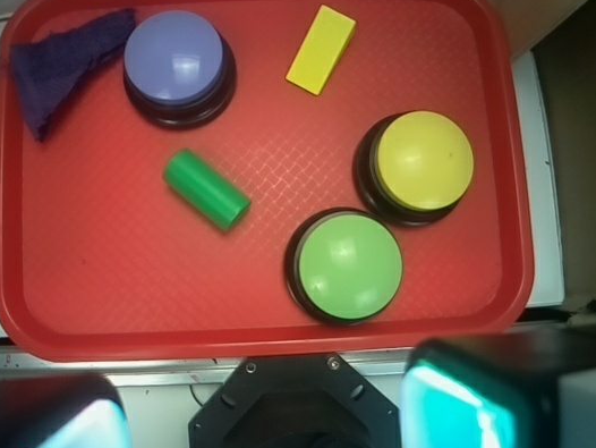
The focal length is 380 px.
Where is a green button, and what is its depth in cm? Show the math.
Position in the image: (350, 259)
Opposite edges: (350, 213), (350, 318)
Apparent size = 318 - 213 = 105 px
True size: about 7.1 cm
Depth = focal length * true size / apparent size = 380 * 7.1 / 105 = 25.7 cm
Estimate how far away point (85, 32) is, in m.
0.284
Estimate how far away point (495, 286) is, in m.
0.290
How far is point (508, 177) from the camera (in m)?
0.285
